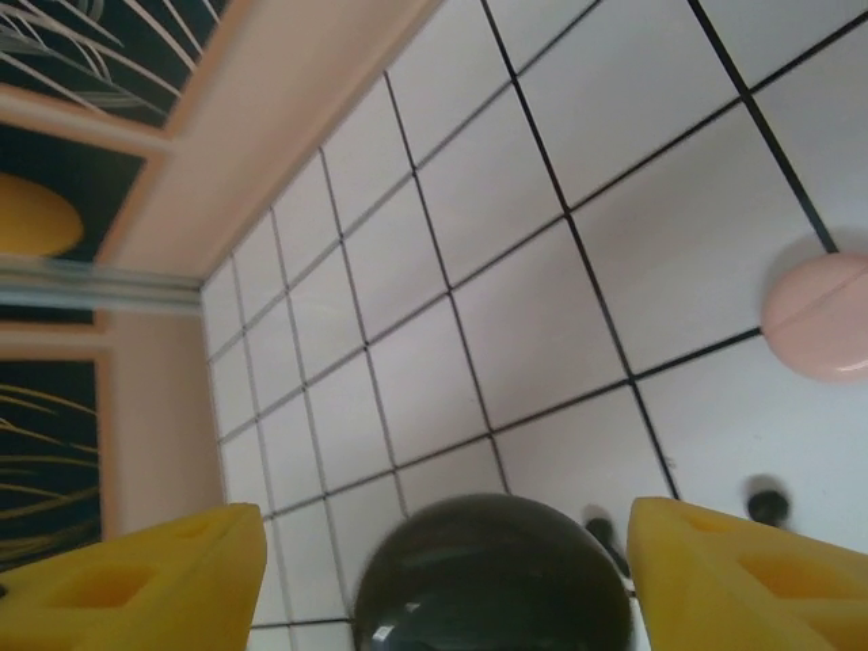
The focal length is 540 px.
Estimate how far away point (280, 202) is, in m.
0.55
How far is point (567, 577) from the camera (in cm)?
8.7
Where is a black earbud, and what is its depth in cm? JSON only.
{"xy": [766, 505], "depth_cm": 22.3}
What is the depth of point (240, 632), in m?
0.09
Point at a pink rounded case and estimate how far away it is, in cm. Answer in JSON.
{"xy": [818, 315], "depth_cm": 20.0}
